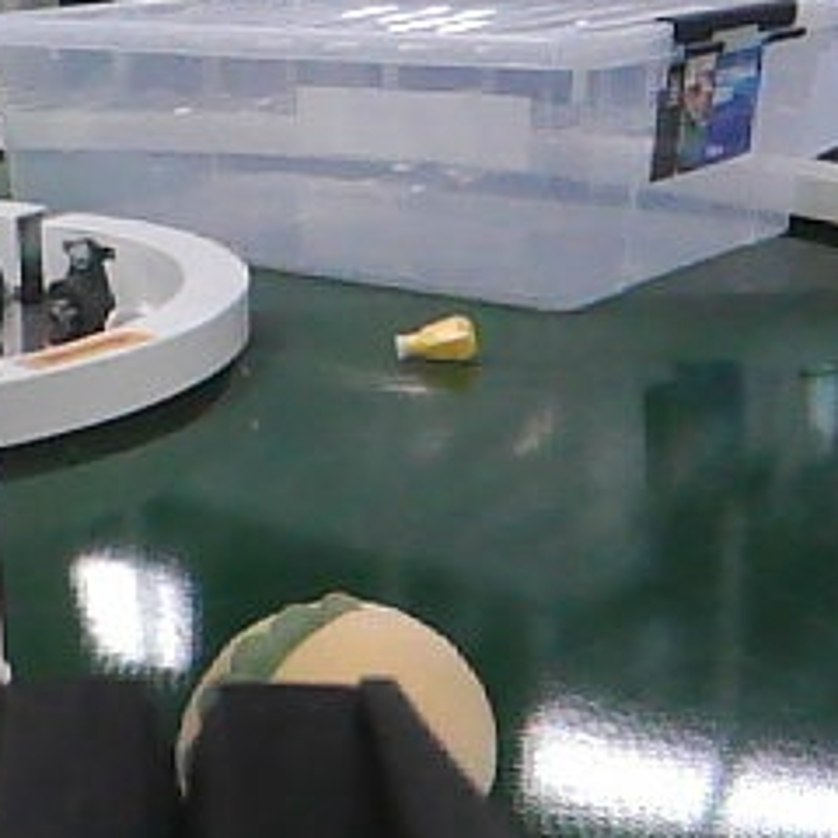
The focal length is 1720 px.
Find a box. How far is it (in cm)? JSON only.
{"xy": [473, 144], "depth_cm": 113.3}
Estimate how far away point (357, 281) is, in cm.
120.4
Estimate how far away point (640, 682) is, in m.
0.584
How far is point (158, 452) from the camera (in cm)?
83.9
